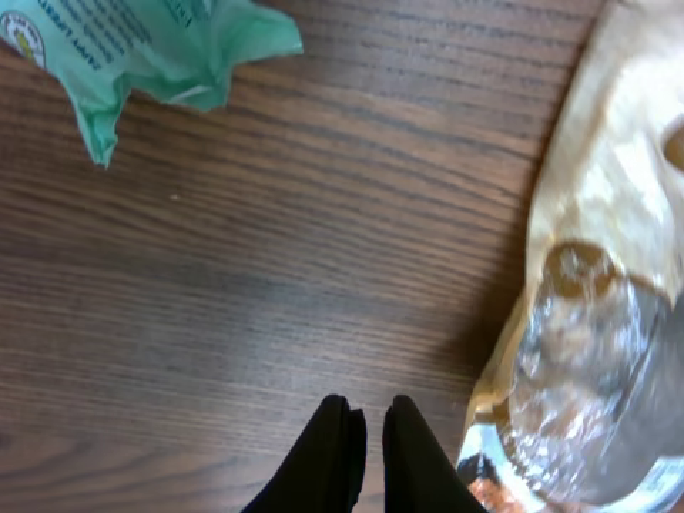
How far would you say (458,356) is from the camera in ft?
0.648

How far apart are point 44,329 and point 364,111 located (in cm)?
14.4

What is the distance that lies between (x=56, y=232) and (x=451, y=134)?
0.463 ft

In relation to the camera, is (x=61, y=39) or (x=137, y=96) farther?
(x=137, y=96)

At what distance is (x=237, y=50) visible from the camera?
114 millimetres

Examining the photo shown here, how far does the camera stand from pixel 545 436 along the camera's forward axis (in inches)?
6.92

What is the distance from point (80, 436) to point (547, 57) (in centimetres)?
23.5

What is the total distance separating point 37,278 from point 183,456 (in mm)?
98

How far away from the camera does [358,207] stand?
0.549ft

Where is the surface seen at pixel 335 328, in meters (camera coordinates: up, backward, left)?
(-0.029, -0.187, 0.002)

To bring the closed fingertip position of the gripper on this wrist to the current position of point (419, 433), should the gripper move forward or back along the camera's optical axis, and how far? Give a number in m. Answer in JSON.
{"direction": "back", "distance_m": 0.019}

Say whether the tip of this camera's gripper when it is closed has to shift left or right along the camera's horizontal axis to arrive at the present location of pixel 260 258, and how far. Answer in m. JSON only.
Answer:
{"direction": "left", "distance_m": 0.033}

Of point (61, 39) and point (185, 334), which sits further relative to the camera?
point (185, 334)

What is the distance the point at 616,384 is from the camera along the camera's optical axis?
0.177 m

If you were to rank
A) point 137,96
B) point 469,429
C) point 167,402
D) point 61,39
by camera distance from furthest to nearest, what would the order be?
point 167,402
point 469,429
point 137,96
point 61,39

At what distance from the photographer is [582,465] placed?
0.181 meters

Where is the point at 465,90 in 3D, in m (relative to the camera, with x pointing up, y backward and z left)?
(0.056, -0.154, -0.041)

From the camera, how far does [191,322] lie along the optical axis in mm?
182

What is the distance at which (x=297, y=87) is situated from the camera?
5.90 inches

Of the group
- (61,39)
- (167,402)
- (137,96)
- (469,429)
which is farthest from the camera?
(167,402)

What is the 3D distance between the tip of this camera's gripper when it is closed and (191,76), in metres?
0.092

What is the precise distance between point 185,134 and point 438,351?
129mm

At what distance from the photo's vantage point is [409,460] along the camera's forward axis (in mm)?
68

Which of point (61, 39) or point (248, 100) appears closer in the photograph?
point (61, 39)

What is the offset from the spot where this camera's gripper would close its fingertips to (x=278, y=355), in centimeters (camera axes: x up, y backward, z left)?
(-0.7, -9.5, 2.9)

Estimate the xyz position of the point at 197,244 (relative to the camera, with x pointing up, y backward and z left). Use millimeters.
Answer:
(4, -169, 52)

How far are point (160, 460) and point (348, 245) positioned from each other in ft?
0.430
